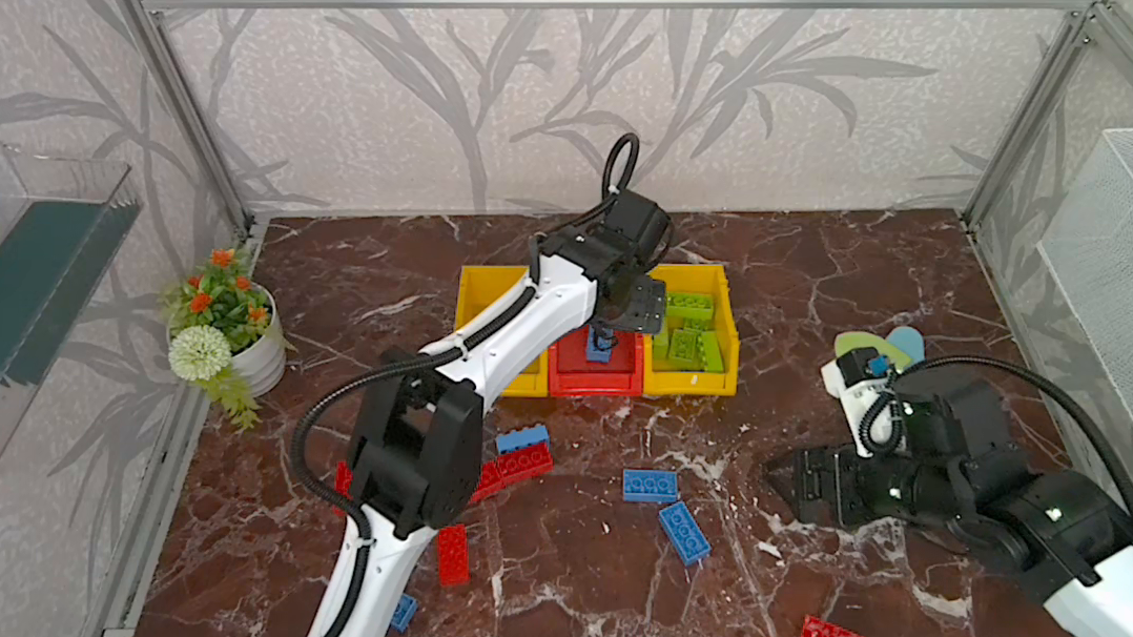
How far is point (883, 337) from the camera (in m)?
1.071
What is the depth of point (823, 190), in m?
1.245
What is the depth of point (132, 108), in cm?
99.6
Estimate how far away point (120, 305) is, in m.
0.969
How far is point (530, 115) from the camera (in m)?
1.131
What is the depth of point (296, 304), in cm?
112.5
